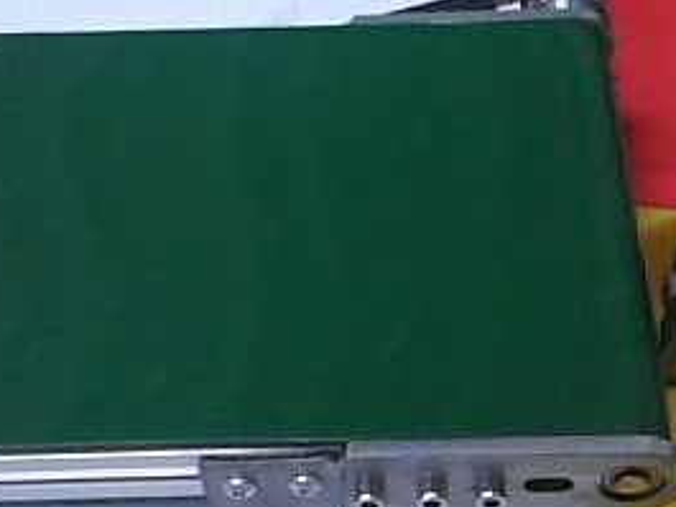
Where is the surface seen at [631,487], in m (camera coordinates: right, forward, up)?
(0.070, 0.294, -0.056)

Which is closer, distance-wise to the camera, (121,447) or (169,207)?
(121,447)

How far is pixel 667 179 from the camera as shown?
43.0 centimetres

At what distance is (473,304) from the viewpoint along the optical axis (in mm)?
315

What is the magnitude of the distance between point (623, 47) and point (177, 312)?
9.32 inches

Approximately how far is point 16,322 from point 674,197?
0.200 metres

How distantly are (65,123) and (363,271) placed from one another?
0.103 meters

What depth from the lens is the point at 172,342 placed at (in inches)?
12.35

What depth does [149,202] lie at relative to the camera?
344 mm

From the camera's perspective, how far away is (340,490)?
299 millimetres

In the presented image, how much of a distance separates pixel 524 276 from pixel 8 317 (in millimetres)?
131

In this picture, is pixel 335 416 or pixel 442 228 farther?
pixel 442 228

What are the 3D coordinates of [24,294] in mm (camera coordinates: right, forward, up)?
(-80, 327, -11)

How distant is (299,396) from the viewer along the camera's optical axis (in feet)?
0.986

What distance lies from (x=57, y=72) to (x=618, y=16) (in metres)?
0.225

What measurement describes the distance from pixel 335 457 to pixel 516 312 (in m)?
0.060

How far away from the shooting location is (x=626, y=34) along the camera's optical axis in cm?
48.2

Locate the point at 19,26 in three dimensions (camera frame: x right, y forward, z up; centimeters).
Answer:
(-12.6, 51.1, 9.0)

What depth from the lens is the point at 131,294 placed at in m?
0.325

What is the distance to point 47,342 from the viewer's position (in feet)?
1.037
